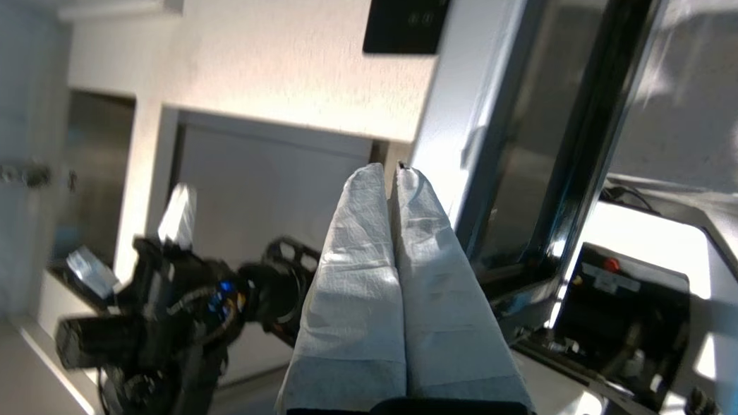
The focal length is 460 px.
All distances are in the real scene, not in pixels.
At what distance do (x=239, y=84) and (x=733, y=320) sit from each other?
91.6 centimetres

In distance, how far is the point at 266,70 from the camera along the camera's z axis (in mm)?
686

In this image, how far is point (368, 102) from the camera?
0.565 metres

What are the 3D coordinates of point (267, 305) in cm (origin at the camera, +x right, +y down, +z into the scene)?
(-15.1, 14.5, 66.2)

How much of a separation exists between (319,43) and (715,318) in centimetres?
80.9

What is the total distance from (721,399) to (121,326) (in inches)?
37.77

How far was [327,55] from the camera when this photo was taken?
0.610 metres

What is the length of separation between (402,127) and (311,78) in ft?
0.568

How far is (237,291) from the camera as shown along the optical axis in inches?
24.44

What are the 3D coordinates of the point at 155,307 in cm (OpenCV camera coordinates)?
(-26.7, 12.5, 55.1)

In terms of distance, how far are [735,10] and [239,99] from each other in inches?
23.97

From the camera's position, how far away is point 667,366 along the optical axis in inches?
33.47

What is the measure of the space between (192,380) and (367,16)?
0.532 m

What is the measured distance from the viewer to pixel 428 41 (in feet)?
1.691

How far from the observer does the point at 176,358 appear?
58.4cm

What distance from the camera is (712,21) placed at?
36.6 centimetres

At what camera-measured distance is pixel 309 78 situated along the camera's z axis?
62.9cm

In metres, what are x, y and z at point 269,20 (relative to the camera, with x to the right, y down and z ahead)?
(-0.153, -0.287, 0.685)
